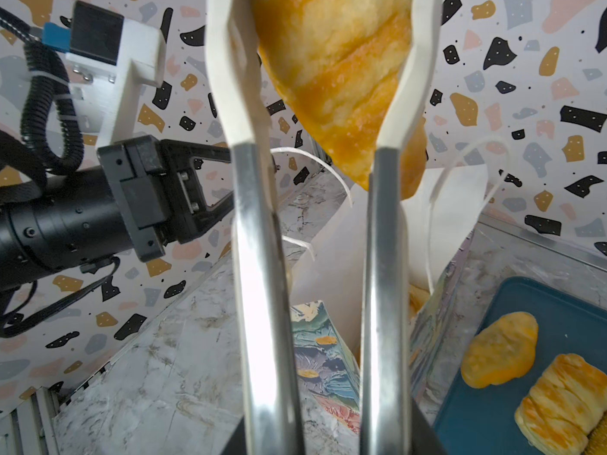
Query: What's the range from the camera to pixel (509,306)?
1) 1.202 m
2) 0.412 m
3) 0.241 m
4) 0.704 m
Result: 2
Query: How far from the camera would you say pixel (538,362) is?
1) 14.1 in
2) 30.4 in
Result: 1
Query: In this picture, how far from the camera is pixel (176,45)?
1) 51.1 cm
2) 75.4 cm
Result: 1
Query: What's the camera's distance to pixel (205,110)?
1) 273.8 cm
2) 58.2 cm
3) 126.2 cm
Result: 2
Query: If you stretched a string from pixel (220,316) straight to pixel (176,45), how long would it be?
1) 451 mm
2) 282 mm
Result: 1
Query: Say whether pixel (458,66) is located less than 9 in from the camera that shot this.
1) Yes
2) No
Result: 2
